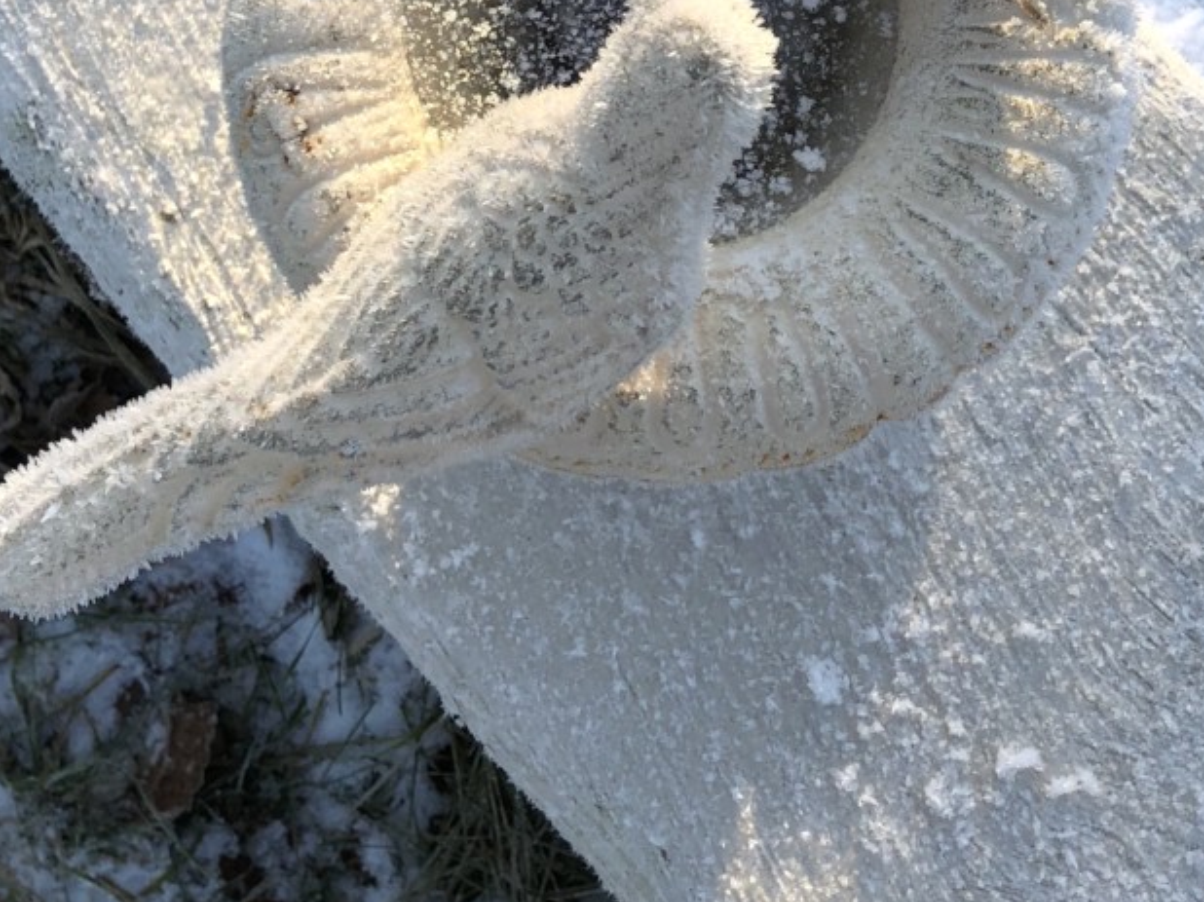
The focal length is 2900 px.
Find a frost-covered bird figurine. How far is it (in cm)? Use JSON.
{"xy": [427, 310], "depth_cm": 64.7}
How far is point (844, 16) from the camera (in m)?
0.80
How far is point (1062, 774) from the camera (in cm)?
96.1
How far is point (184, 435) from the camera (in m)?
0.65
